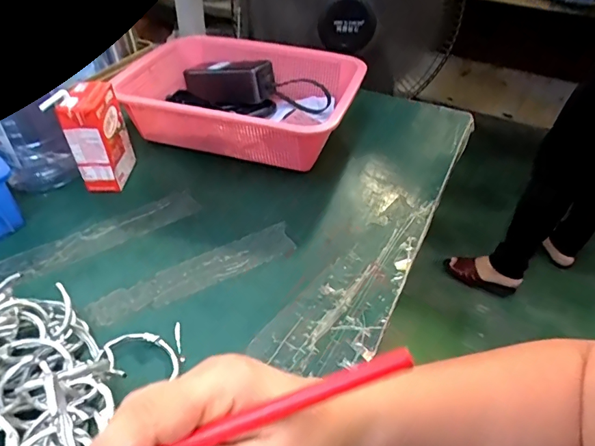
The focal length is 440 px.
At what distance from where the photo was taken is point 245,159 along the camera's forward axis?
0.55 m

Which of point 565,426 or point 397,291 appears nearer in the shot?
point 565,426

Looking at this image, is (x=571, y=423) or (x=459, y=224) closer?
(x=571, y=423)

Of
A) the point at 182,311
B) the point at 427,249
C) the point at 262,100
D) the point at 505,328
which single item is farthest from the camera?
the point at 427,249

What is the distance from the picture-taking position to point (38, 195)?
50.7 centimetres

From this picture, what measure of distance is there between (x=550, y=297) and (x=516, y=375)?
1248mm

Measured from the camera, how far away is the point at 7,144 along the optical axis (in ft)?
1.59

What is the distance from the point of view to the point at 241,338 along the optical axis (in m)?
0.37

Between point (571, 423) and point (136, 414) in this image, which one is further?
point (571, 423)

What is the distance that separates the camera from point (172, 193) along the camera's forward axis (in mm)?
512

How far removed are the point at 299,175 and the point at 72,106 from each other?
25.4 cm

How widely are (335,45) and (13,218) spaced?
0.52m

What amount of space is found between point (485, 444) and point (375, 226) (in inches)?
10.31

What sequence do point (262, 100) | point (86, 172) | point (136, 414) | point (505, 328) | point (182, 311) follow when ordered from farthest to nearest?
point (505, 328)
point (262, 100)
point (86, 172)
point (182, 311)
point (136, 414)

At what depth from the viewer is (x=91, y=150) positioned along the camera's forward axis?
0.48 metres

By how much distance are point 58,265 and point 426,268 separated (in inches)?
42.85

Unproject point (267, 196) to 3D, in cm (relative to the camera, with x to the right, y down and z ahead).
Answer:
(-3.5, -3.0, 50.8)

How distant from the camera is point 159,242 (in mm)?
451

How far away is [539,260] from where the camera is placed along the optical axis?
1.37m

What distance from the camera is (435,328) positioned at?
4.018 feet

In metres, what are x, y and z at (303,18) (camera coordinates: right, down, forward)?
(0.011, -0.331, 0.711)

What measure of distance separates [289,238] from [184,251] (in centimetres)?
10.9

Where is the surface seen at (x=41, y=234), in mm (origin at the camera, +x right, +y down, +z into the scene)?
(-270, 13, 463)
